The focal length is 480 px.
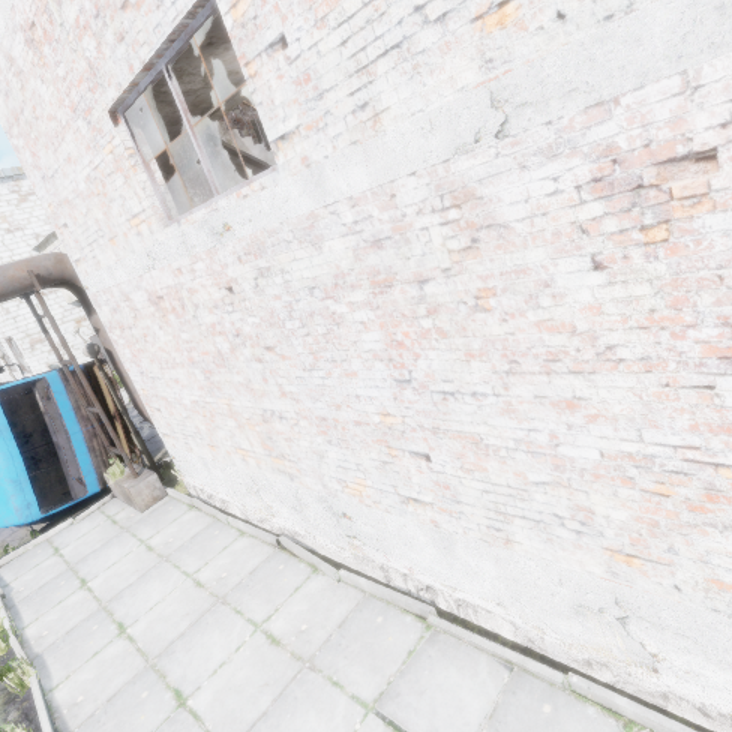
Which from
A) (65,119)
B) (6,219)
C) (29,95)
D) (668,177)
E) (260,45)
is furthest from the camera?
(6,219)

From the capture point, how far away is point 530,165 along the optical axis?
8.35 feet

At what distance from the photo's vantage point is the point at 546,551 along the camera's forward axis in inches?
153

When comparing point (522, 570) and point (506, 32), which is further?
point (522, 570)

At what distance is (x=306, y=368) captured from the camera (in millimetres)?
5059

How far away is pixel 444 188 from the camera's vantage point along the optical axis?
9.76ft

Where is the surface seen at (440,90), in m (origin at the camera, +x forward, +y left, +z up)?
(2.69, -0.44, 1.62)

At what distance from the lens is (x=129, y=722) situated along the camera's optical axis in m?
5.61

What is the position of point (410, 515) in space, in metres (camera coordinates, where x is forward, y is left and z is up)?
(5.00, -0.47, -1.50)

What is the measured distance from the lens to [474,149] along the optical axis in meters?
2.72

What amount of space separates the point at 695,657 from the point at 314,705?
11.3ft

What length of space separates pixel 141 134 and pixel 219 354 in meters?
2.80

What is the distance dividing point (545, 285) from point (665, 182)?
838 mm

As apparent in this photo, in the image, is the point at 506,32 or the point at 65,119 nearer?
the point at 506,32

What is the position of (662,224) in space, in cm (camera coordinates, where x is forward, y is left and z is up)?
(225, -146, 70)

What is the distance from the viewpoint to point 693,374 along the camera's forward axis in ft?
8.15

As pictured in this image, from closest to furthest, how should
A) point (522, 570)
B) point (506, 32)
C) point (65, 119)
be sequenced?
point (506, 32)
point (522, 570)
point (65, 119)

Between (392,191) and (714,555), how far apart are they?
309 cm

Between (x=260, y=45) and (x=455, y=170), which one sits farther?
(x=260, y=45)

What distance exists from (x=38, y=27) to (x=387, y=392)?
19.8ft

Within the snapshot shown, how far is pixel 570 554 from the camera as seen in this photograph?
3.72 m

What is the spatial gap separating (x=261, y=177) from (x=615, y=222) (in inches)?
123

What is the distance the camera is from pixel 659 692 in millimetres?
3758
